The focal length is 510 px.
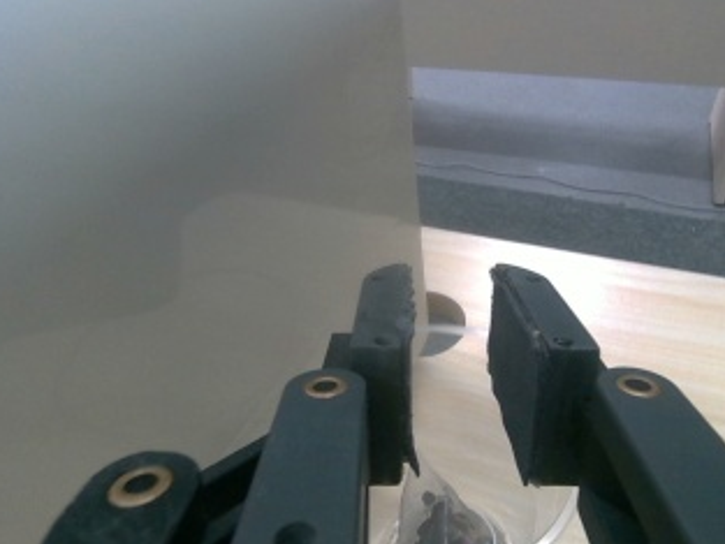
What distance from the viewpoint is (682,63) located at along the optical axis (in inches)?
42.71

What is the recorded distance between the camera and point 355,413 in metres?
0.07

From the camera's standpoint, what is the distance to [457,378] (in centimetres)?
24.5

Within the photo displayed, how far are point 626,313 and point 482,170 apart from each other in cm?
132.9

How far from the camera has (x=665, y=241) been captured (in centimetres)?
117.7

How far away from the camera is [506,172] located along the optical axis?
4.924ft

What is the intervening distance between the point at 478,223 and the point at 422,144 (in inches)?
19.19

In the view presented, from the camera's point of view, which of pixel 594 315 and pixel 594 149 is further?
pixel 594 149

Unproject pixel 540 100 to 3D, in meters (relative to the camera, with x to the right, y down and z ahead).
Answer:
(0.671, -0.646, 1.839)

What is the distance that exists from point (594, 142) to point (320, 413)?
1734 millimetres

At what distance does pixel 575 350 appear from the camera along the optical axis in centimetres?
7.1

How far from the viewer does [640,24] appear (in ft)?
3.52

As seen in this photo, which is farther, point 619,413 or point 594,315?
point 594,315

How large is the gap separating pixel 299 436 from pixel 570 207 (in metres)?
1.40

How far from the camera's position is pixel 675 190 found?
1320mm

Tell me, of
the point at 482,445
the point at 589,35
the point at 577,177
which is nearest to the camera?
the point at 482,445

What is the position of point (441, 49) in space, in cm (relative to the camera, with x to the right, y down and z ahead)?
(20.9, -58.7, 131.0)

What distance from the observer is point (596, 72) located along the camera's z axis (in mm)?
1181

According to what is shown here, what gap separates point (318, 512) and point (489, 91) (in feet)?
6.90

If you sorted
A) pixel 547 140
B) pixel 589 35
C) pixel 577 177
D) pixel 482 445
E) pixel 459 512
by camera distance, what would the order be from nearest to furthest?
pixel 459 512
pixel 482 445
pixel 589 35
pixel 577 177
pixel 547 140

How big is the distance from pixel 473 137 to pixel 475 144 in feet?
0.17

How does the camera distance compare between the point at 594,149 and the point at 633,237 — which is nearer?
the point at 633,237

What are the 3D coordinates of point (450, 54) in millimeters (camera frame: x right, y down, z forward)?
(232, -573, 1304)
